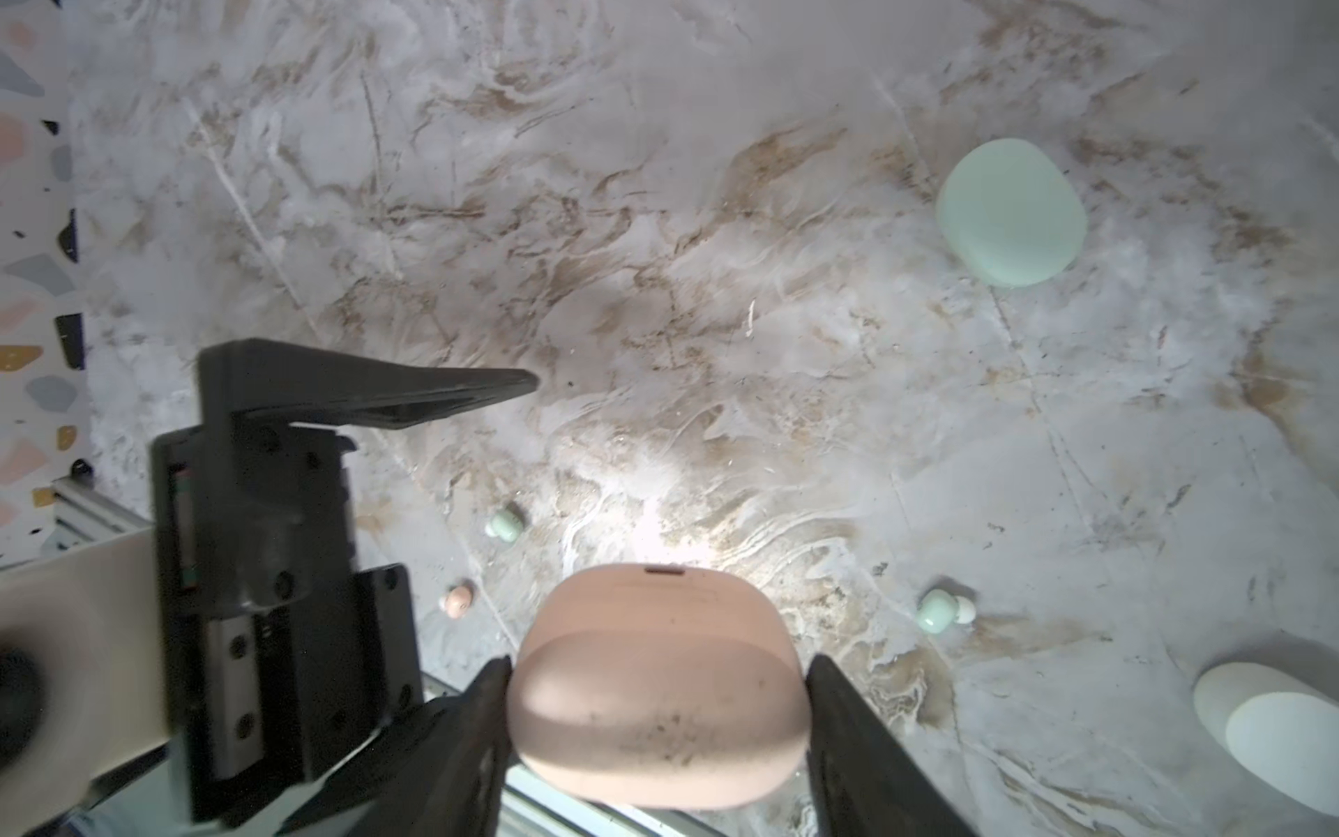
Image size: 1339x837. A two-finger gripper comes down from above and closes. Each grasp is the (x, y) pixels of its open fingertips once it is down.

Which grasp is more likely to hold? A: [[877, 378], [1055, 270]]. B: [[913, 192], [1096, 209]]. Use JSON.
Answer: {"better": "B", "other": "finger_hits_object"}

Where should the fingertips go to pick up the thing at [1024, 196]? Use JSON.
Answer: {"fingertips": [[930, 275], [1067, 166]]}

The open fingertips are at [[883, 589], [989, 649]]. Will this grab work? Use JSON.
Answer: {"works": true}

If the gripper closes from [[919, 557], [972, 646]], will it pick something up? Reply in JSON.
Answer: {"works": true}

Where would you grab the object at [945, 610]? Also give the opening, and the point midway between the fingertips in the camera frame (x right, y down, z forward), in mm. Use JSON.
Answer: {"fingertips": [[928, 566], [957, 638]], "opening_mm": 38, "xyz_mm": [148, 92, 244]}

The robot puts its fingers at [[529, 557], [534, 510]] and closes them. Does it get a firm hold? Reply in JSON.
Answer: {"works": false, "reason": "misses"}

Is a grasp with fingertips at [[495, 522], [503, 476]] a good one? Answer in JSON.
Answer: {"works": false, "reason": "finger_hits_object"}

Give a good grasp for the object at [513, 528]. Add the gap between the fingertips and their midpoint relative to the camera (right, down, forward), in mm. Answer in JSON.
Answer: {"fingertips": [[507, 548], [512, 493]], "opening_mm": 39, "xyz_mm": [-103, 69, 322]}

